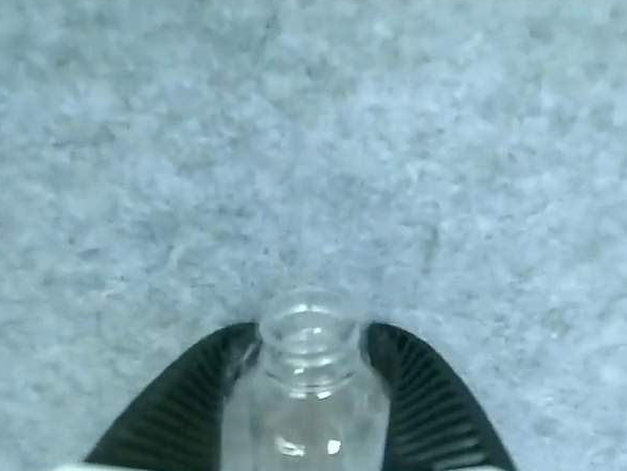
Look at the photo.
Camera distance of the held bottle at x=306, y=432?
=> 124 mm
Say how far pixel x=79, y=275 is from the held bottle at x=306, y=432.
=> 69 mm
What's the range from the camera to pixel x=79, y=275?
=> 117 mm
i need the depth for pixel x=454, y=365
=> 121 mm
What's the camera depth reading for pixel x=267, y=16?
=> 90 mm
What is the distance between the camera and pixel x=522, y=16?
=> 87 mm
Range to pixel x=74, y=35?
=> 94 mm
